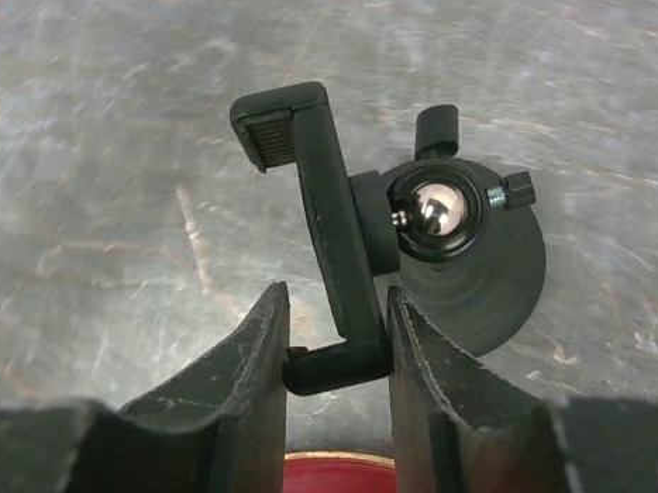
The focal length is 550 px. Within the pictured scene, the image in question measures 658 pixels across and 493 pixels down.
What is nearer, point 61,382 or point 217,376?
point 217,376

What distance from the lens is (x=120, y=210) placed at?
1.128 feet

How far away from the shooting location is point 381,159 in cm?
32.2

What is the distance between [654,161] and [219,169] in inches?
9.91

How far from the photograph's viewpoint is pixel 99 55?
14.24 inches

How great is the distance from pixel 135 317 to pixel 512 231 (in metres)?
0.222

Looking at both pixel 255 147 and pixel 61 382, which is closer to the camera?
pixel 255 147

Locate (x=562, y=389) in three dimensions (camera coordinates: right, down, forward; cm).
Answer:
(12.4, 7.6, 29.0)

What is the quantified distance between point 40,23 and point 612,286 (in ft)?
1.308

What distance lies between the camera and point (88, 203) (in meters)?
0.348

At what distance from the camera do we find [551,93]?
0.311 meters

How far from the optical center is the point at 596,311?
0.292m

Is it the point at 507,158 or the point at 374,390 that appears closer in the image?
the point at 374,390

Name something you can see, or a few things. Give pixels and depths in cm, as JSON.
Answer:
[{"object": "stand", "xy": [429, 224], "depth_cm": 13.5}]

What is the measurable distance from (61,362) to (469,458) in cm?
35.2

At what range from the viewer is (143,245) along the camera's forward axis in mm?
338

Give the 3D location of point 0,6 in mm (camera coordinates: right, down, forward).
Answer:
(-228, -167, 380)

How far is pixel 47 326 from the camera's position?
34.1 cm
